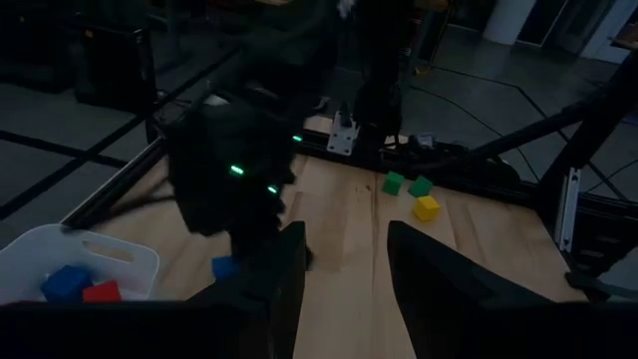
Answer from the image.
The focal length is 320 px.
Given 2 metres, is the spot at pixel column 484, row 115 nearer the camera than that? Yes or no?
no

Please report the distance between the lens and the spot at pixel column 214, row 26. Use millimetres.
about 3577 millimetres

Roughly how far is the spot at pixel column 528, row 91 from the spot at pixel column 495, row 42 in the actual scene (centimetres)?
about 163.7 centimetres

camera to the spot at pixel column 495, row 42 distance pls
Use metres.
about 5.147 metres

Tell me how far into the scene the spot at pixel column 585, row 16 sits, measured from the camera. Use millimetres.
about 4707 millimetres

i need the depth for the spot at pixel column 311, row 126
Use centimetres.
about 74.2 centimetres

